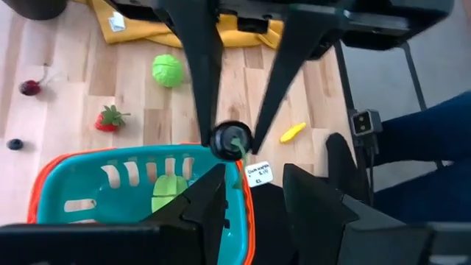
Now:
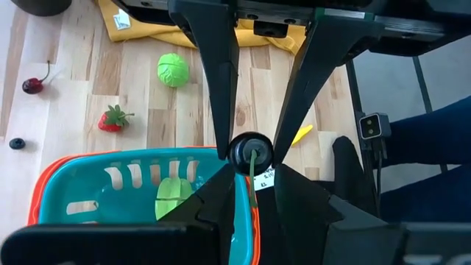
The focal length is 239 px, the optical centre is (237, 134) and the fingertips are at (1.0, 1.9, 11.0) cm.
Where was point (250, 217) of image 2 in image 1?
[245, 212]
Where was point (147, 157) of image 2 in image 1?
[143, 154]
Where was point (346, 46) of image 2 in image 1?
[316, 37]
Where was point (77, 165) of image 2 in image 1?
[73, 163]
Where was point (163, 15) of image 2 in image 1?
[149, 12]
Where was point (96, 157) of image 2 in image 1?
[92, 154]
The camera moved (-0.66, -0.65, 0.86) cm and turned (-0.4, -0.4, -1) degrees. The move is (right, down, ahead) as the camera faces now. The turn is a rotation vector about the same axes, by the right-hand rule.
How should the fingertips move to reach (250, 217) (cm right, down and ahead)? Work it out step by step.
In image 1: (245, 212)
Lens distortion: small
With the camera's turn undone = (245, 212) rotated by (0.4, 0.4, 1) degrees = (245, 210)
Shift in y = 210 − 217 = -7 px, too small to triangulate
Depth by eye ≈ 29.6 cm
Right of the camera = (x − centre x) × depth / focal length = (250 − 237) × 29.6 / 239 = 1.6 cm
Down from the camera = (y − centre y) × depth / focal length = (217 − 134) × 29.6 / 239 = 10.3 cm
From the fingertips = (right, down, depth) − fingertips = (1.6, 10.3, 29.6) − (1.0, 1.9, 11.0) = (0.6, 8.4, 18.6) cm
Between the fingers? no
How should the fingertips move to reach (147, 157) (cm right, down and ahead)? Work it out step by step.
In image 1: (143, 154)
Lens distortion: small
With the camera's turn undone = (143, 154) rotated by (0.4, 0.4, 1) degrees = (145, 151)
Shift in y = 151 − 157 = -6 px, too small to triangulate
Depth by eye ≈ 27.6 cm
Right of the camera = (x − centre x) × depth / focal length = (147 − 237) × 27.6 / 239 = -10.4 cm
Down from the camera = (y − centre y) × depth / focal length = (157 − 134) × 27.6 / 239 = 2.7 cm
From the fingertips = (right, down, depth) − fingertips = (-10.4, 2.7, 27.6) − (1.0, 1.9, 11.0) = (-11.4, 0.8, 16.6) cm
Between the fingers? no
